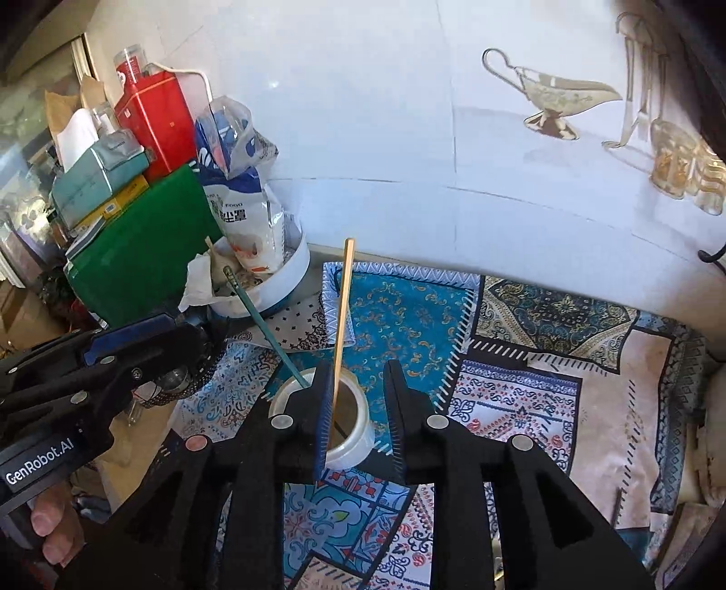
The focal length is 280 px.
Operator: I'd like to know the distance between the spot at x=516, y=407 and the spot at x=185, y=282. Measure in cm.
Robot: 54
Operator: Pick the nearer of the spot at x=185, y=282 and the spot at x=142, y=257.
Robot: spot at x=142, y=257
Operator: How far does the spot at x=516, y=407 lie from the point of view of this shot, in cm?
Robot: 27
